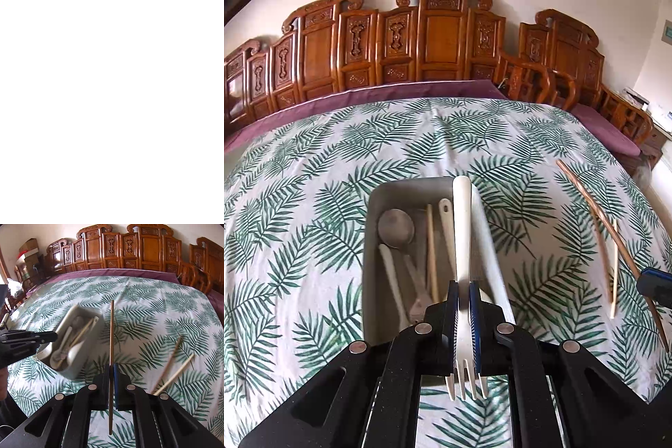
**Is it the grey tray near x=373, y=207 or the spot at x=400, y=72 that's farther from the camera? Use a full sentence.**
Looking at the grey tray near x=373, y=207 and the spot at x=400, y=72, the one further back is the spot at x=400, y=72.

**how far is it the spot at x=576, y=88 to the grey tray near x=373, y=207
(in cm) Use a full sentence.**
The spot at x=576, y=88 and the grey tray near x=373, y=207 are 85.2 cm apart.

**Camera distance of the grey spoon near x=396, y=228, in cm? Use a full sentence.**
Along the camera's viewing axis, the grey spoon near x=396, y=228 is 24.8 cm out.

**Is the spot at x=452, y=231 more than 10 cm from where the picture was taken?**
yes

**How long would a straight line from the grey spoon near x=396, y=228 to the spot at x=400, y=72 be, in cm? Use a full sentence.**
Measured point to point, the grey spoon near x=396, y=228 and the spot at x=400, y=72 are 109.5 cm apart.

